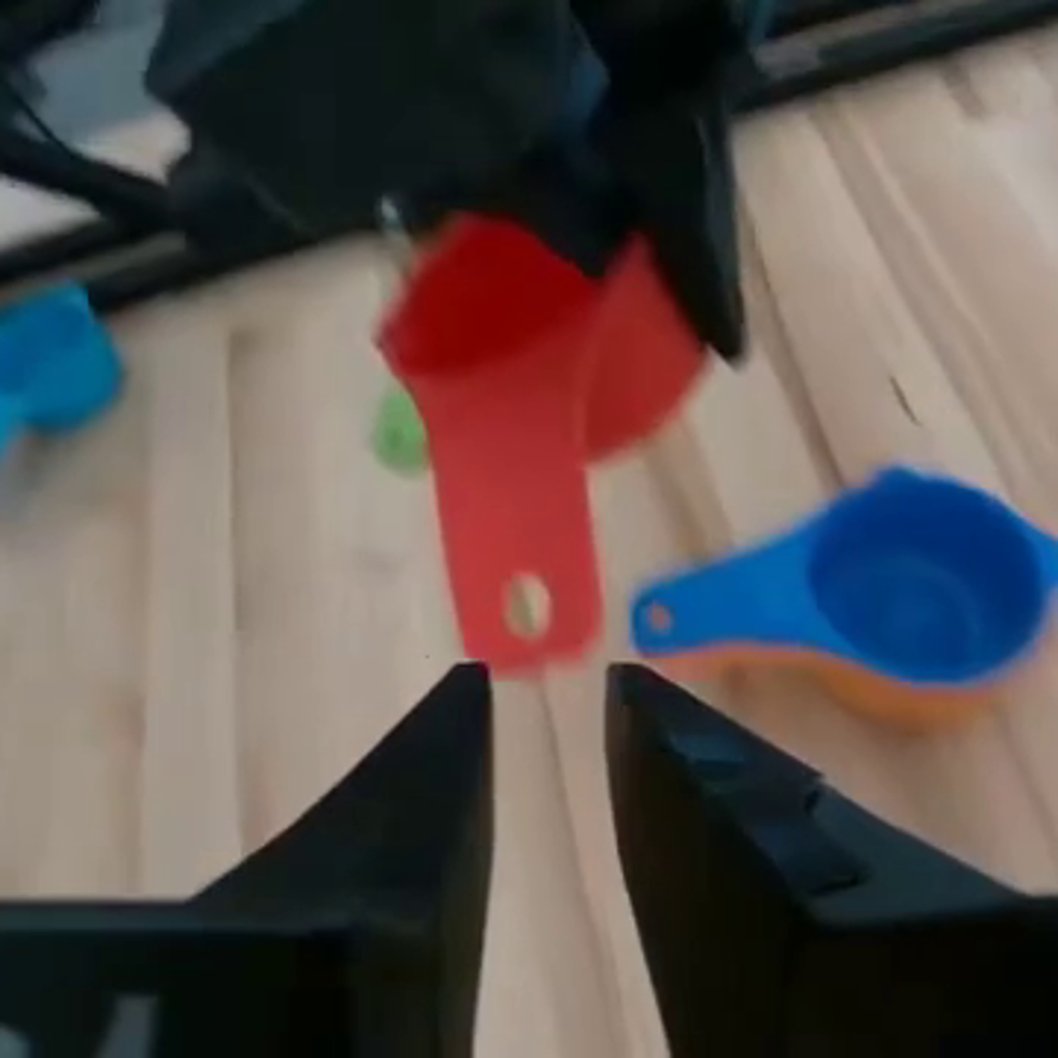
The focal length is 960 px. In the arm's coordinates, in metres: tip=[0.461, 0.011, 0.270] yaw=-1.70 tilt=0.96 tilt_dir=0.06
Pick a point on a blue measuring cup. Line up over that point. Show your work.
Blue measuring cup: at (897, 598)
Going straight down, the gripper lands at: (699, 1004)
Gap right in the picture ≈ 0.092 m
Gap up in the picture ≈ 0.135 m
Picture right, in the arm's axes = (cos(yaw), sin(yaw)) = (cos(-1.70), sin(-1.70)) = (-0.129, -0.992)
Picture up, in the arm's axes = (-sin(yaw), cos(yaw)) = (0.992, -0.129)
Move = gap right · picture right + gap up · picture up = 0.092 · (-0.129, -0.992) + 0.135 · (0.992, -0.129) = (0.122, -0.109) m
Target = tip + move = (0.461, 0.011) + (0.122, -0.109) = (0.583, -0.098) m
Length of the move = √(0.122² + (-0.109)²) = 0.164 m
Lined up to begin with (within 0.02 m)? 0.164 ≥ 0.02, so no
